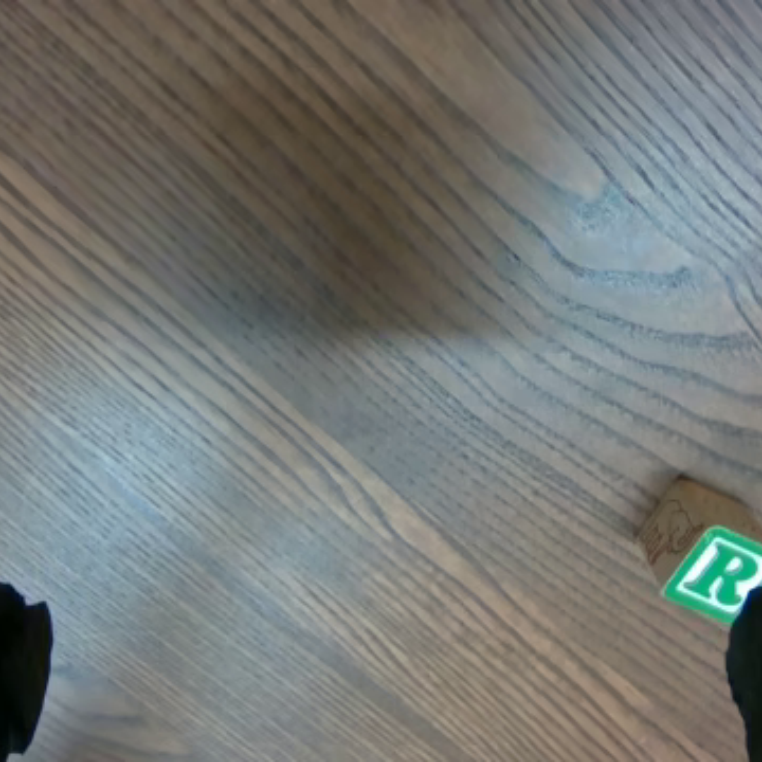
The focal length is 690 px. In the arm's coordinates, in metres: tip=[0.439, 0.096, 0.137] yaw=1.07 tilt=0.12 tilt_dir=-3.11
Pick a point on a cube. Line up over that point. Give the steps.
Cube: at (712, 553)
Going straight down, the gripper lands at: (390, 335)
Offset right in the picture ≈ 0.103 m
Offset up in the picture ≈ -0.059 m
Picture right, in the arm's axes = (cos(yaw), sin(yaw)) = (cos(1.07), sin(1.07)) = (0.480, 0.877)
Picture up, in the arm's axes = (-sin(yaw), cos(yaw)) = (-0.877, 0.480)
Move = offset right · picture right + offset up · picture up = 0.103 · (0.480, 0.877) + (-0.059) · (-0.877, 0.480) = (0.101, 0.062) m
Target = tip + move = (0.439, 0.096) + (0.101, 0.062) = (0.540, 0.158) m
Distance to move = √(0.101² + 0.062²) = 0.119 m
Lined up before the move (within 0.02 m)? 0.119 ≥ 0.02, so no
